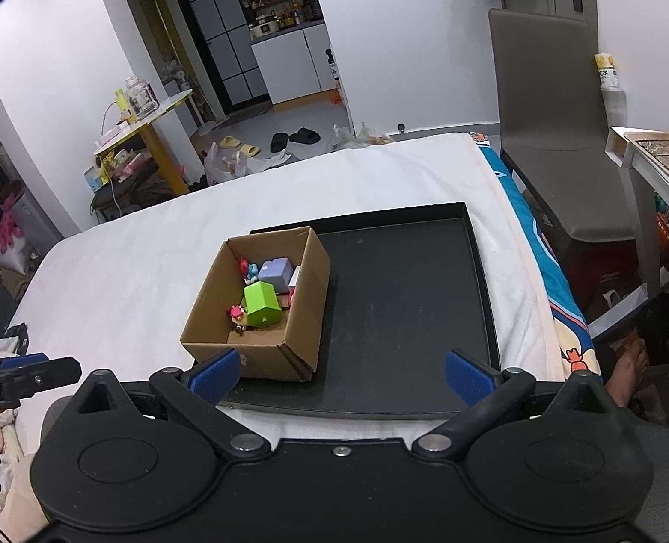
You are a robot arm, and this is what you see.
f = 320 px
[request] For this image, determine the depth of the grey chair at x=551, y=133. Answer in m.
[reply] 0.664 meters
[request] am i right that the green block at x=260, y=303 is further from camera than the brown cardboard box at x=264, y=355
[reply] yes
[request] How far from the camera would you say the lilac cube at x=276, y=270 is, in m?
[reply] 0.466 meters
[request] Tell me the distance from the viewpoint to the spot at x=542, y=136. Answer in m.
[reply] 0.671 meters
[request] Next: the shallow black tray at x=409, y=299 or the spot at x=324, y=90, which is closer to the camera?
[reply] the shallow black tray at x=409, y=299
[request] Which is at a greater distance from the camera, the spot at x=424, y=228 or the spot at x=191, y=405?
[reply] the spot at x=424, y=228
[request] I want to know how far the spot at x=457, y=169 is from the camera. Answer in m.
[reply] 0.607 meters
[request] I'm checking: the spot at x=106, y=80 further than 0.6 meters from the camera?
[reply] yes
